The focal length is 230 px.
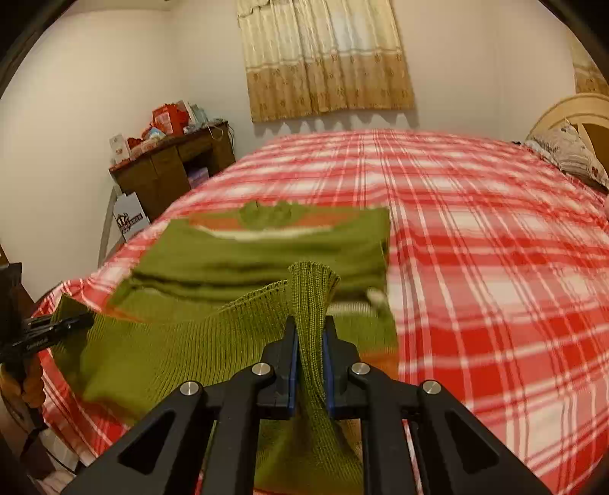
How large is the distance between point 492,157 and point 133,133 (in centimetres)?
259.7

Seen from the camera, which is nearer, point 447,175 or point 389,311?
point 389,311

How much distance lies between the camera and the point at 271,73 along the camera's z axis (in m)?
1.639

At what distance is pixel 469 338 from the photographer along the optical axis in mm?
168

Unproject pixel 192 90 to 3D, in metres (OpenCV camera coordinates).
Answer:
(-1.280, -1.926, 1.869)

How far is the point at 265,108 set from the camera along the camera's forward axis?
1.881 m

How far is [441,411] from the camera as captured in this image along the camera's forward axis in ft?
0.160

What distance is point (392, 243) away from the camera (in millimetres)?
302

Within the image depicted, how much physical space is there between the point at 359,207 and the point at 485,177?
1.365 feet

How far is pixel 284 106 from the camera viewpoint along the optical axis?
183.9cm

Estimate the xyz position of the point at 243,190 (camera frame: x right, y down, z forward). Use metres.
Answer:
(-0.159, -0.180, 0.558)

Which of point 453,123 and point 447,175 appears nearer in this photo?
point 447,175

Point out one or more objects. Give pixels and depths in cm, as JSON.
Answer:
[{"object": "cabinet", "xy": [164, 171], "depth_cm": 141.7}, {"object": "bed", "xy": [494, 248], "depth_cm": 25.4}, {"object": "curtain", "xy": [323, 61], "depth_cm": 148.0}]

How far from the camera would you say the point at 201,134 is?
173.8cm

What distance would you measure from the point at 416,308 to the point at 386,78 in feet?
7.030

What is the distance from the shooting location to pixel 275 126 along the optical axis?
204.8 centimetres

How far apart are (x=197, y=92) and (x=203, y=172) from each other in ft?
3.560

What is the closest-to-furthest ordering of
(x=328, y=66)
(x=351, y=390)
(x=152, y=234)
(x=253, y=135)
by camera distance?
(x=351, y=390) → (x=152, y=234) → (x=328, y=66) → (x=253, y=135)
